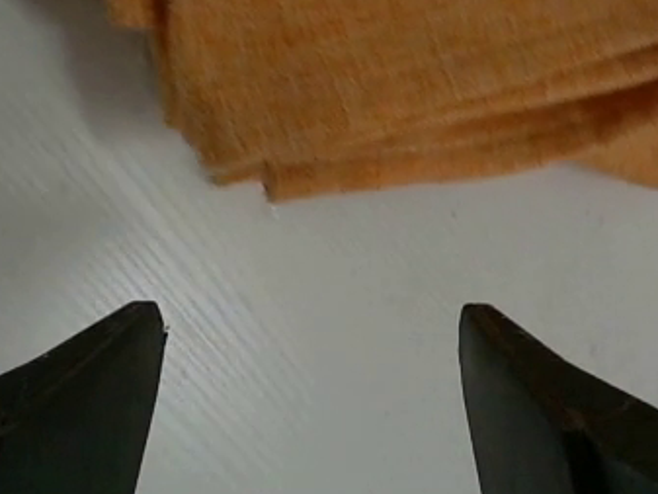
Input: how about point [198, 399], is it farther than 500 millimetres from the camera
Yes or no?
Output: No
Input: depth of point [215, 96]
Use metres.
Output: 0.172
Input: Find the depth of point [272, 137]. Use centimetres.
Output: 17.4
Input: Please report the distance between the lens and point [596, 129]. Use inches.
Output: 9.0
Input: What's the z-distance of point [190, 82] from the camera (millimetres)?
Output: 170
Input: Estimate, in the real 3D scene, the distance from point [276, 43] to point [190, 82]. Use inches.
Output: 0.9
